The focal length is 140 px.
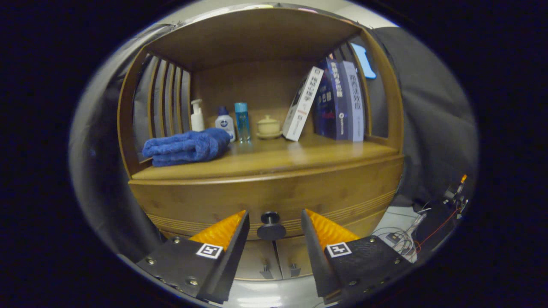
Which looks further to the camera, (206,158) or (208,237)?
(206,158)

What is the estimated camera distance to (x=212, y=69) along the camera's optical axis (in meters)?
0.407

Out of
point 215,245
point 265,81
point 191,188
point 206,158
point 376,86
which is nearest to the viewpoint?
point 215,245

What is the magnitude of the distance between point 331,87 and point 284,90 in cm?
22.9

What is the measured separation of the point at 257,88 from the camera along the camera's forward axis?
0.464 m

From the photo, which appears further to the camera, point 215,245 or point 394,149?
point 394,149

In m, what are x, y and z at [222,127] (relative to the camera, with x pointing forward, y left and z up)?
(0.429, 0.184, 0.122)

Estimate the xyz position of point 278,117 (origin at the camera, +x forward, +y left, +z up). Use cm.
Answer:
(50.5, -0.1, 18.2)

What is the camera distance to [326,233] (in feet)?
0.313

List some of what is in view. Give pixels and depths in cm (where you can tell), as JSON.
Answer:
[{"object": "folded blue towel", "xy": [186, 147], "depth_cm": 20.8}, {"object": "tall clear blue bottle", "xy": [242, 122]}, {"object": "countertop", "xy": [274, 161], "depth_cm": 20.7}, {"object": "drawer", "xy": [265, 199], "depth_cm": 18.3}, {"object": "white book", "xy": [303, 104], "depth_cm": 33.1}, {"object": "blue cap", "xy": [222, 111], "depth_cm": 41.6}]

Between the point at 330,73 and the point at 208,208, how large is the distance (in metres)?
0.428

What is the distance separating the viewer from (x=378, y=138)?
259 mm

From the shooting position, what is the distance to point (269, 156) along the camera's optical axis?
9.26 inches

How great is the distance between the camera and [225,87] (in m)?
0.446

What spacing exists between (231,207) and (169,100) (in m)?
0.388

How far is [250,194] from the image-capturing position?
178 mm

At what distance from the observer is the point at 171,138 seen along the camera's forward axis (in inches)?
8.46

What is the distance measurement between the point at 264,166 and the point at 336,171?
102mm
